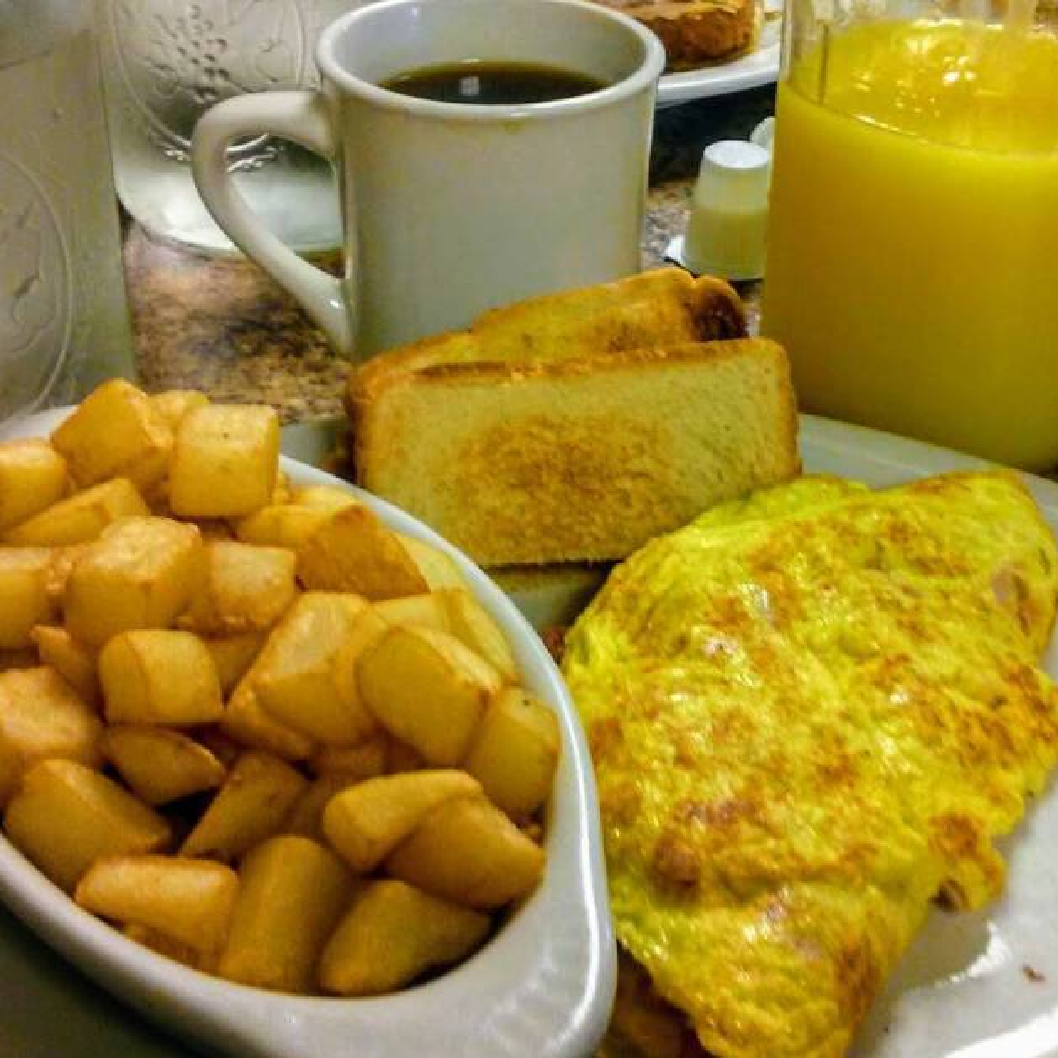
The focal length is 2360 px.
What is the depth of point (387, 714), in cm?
41.2
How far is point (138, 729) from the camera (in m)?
0.41
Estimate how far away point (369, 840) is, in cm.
39.9
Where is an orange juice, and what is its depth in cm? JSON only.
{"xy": [962, 231], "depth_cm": 55.2}
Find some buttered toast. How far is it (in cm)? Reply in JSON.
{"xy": [577, 444], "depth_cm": 54.6}
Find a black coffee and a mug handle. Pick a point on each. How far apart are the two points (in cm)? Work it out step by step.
Black coffee: pixel (493, 83), depth ≈ 59.2 cm
Mug handle: pixel (244, 219), depth ≈ 58.6 cm
Gap in the image plane ≈ 7.1 cm
Depth gap = 59.2 - 58.6 = 0.6 cm
Total distance = √(gap in the image plane² + depth gap²) = √(7.1² + 0.6²) = 7.1 cm
